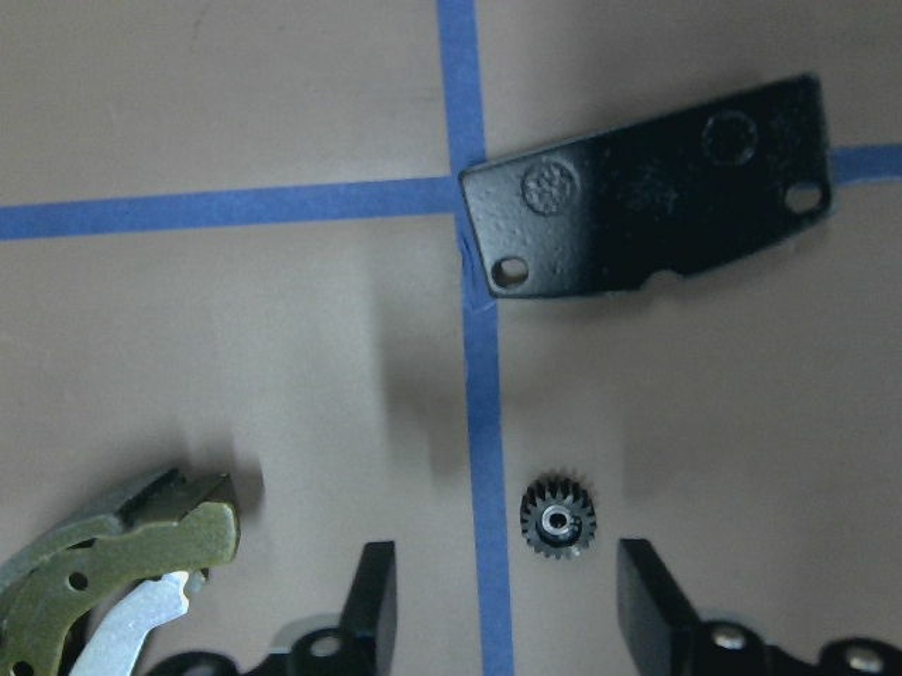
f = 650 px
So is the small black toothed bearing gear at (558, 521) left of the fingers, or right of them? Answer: right
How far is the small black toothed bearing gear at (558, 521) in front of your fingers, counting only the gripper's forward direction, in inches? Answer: 1.1 in
